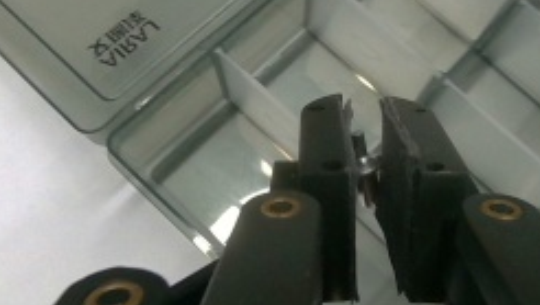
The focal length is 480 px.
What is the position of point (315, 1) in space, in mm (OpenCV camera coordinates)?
(19, -61, 195)

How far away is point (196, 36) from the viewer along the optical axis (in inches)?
7.64

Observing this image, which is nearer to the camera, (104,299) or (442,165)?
(104,299)

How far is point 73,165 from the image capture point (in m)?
0.20

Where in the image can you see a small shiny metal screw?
(367,170)

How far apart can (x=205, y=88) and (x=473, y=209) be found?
14.9 centimetres

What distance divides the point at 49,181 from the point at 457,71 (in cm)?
17.8

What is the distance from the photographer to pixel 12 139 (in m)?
0.20

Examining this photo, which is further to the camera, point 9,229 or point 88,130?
point 9,229

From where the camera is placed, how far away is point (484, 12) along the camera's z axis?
195 mm

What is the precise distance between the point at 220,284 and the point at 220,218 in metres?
0.13

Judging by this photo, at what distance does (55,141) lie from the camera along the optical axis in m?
0.20

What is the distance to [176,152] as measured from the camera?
0.659 ft

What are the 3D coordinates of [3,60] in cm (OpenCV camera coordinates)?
(-10.9, -3.7, 21.5)

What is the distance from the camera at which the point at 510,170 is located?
0.17m

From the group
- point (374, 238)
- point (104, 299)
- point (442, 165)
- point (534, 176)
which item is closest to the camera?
point (104, 299)

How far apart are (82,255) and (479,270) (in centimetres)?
16.0

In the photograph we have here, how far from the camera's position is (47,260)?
0.19 metres
